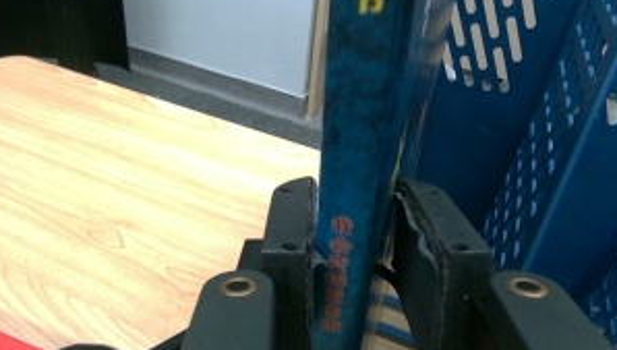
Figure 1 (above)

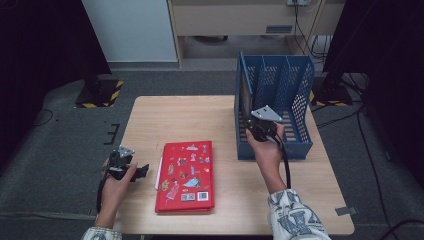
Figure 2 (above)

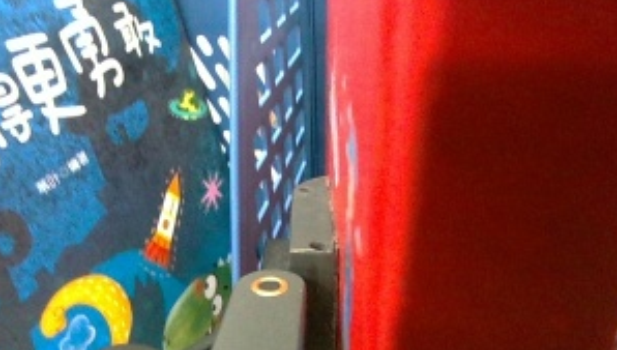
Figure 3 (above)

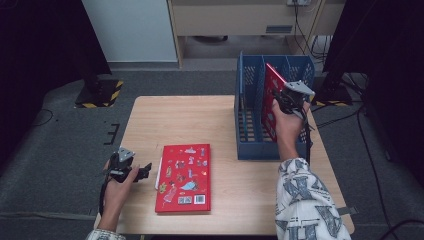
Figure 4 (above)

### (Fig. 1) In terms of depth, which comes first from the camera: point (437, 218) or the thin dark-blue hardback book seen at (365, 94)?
The thin dark-blue hardback book seen at (365, 94) sits closer.

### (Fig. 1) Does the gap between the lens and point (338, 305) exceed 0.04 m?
Yes

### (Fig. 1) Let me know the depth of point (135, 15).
1.724 m from the camera.

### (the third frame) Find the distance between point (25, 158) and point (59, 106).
About 0.021 m, straight-line.

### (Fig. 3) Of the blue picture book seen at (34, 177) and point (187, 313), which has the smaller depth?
Closer: the blue picture book seen at (34, 177)

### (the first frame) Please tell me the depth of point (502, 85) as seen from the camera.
Close to 0.263 m.

